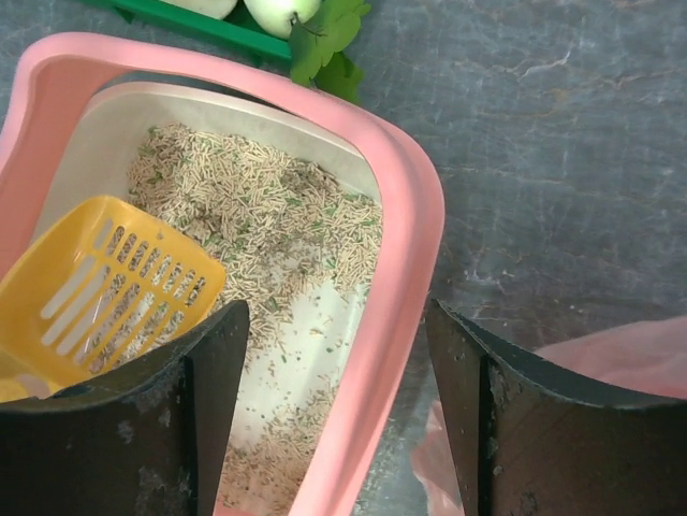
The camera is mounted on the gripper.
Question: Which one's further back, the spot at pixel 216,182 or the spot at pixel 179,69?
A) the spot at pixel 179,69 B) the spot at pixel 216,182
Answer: B

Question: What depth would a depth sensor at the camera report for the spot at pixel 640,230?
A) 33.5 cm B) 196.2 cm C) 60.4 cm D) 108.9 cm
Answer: A

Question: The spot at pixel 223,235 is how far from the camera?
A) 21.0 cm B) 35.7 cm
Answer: B

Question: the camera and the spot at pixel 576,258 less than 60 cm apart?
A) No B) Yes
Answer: B

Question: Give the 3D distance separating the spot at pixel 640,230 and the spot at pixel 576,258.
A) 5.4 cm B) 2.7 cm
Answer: A

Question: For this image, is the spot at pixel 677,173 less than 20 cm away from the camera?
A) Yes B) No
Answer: B

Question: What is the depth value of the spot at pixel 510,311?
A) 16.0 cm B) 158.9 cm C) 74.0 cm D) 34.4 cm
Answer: D

